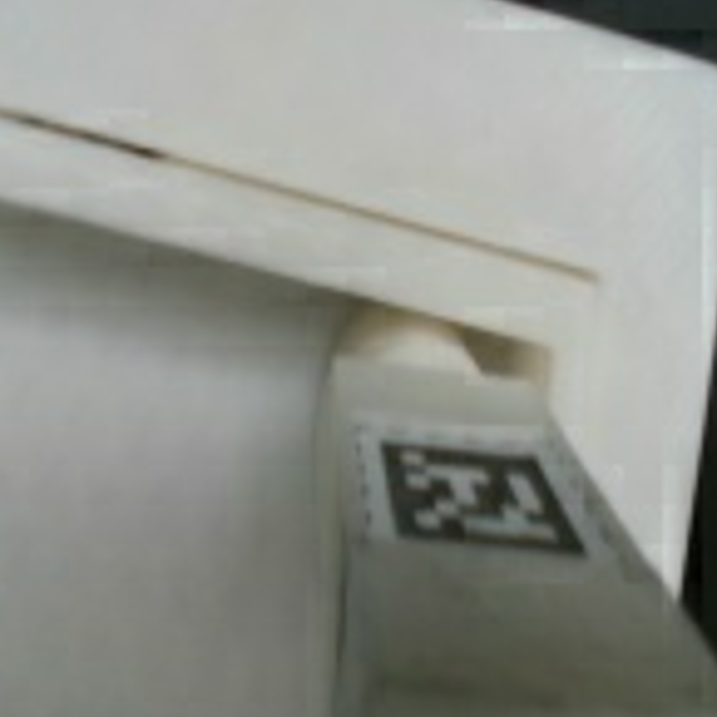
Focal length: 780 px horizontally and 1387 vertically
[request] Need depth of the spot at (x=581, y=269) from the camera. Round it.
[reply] Looks like 12 centimeters.
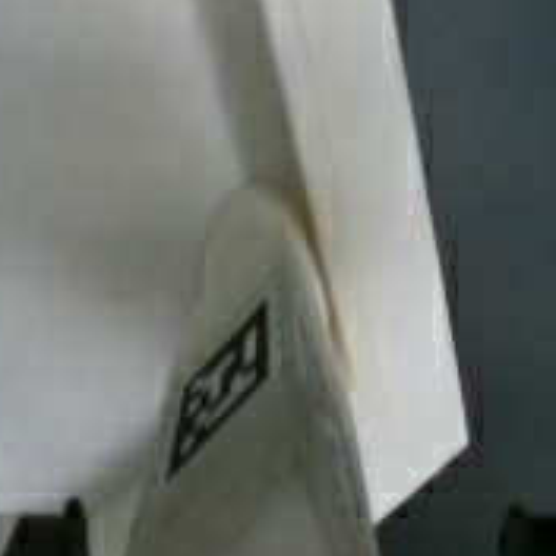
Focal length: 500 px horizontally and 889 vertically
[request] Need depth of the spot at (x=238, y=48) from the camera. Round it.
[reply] Looks like 14 centimeters.
